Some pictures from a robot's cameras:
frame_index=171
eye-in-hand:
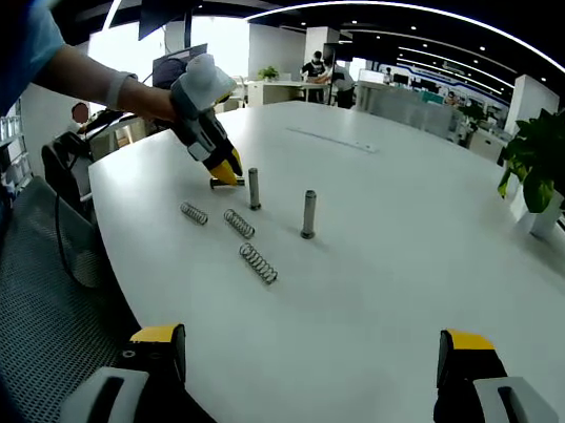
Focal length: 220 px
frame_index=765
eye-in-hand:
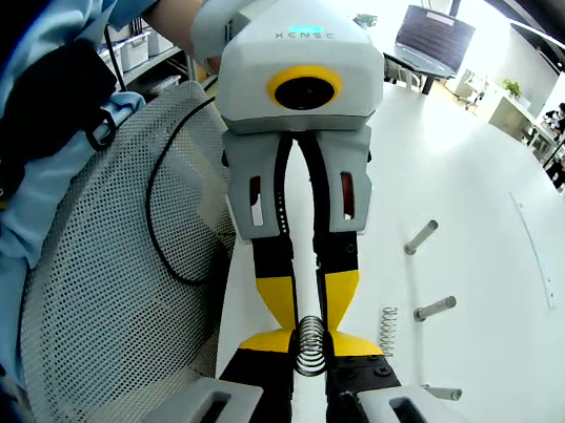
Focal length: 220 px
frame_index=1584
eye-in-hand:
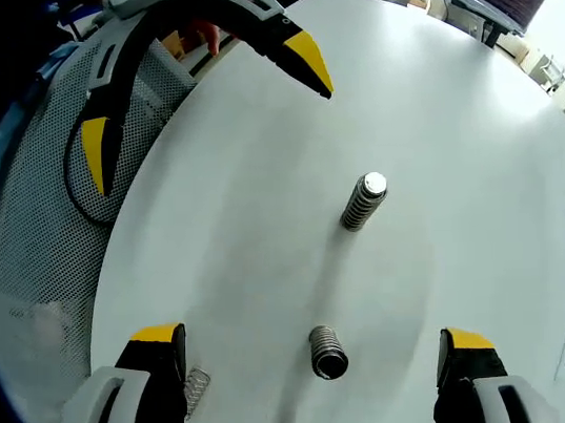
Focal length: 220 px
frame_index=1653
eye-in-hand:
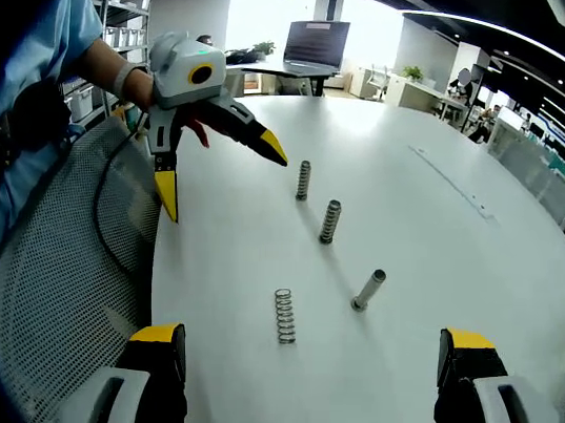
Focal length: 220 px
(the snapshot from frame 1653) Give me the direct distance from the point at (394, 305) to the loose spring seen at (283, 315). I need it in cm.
I get 12cm.
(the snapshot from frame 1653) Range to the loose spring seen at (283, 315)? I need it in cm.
19cm, roughly.
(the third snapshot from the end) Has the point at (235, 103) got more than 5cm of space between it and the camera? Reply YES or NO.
YES
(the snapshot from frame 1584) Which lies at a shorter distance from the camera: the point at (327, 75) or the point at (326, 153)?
Looks like the point at (327, 75).
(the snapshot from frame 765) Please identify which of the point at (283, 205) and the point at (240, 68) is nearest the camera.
That would be the point at (240, 68).
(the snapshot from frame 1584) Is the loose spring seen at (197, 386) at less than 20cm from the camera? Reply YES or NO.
YES
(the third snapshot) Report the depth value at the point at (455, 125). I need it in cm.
Its depth is about 17cm.
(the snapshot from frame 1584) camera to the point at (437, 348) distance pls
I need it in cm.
That's 11cm.
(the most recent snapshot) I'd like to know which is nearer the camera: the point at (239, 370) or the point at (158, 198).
The closer one is the point at (239, 370).
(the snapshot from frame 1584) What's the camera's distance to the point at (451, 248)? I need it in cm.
The depth is 13cm.
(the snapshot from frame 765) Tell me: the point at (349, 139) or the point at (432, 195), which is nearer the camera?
The point at (349, 139) is closest.
